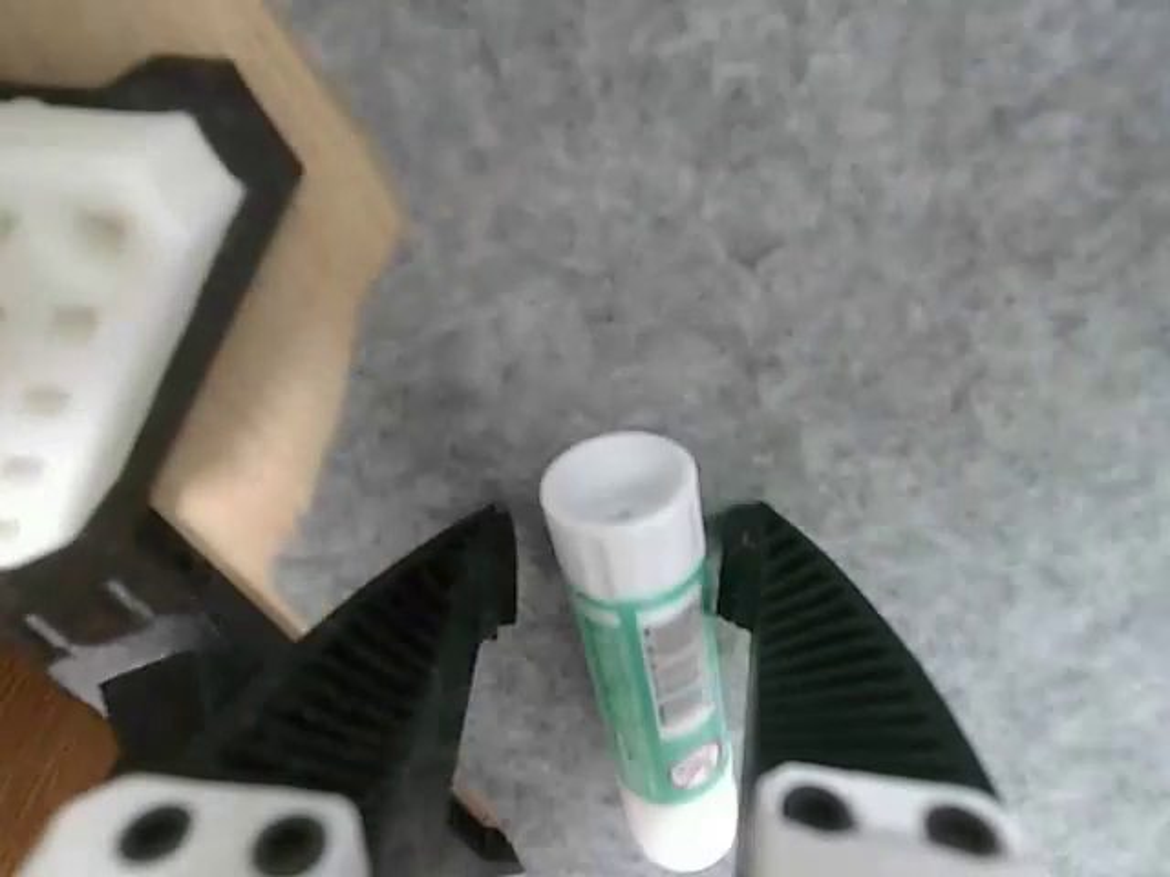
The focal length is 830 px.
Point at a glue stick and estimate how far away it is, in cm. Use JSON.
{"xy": [618, 494], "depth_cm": 10.5}
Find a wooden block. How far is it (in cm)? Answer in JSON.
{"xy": [233, 488], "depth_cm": 12.0}
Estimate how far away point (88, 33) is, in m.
0.085
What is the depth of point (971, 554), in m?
0.122
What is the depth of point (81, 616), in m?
0.129
